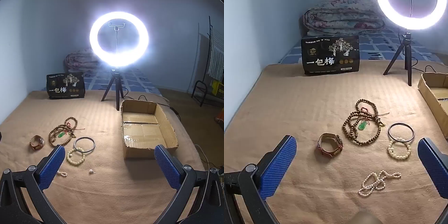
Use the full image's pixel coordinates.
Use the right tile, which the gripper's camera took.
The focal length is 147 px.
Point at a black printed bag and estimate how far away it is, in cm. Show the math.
Pixel: (331, 55)
Edge pixels: (301, 57), (359, 53)
Apparent span = √((359 - 301)² + (57 - 53)²) = 58 px
Real span ≈ 23.7 cm
Distance from the camera = focal length × real span / apparent span = 147 × 23.7 / 58 = 60.1 cm
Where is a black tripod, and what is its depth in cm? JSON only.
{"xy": [407, 60], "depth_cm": 53.4}
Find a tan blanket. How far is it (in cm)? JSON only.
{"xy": [308, 100], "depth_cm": 46.3}
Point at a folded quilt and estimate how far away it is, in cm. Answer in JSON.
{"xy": [342, 17], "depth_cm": 110.2}
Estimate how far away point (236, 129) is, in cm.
33.8
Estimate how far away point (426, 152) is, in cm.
9.0
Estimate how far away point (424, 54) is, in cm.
87.6
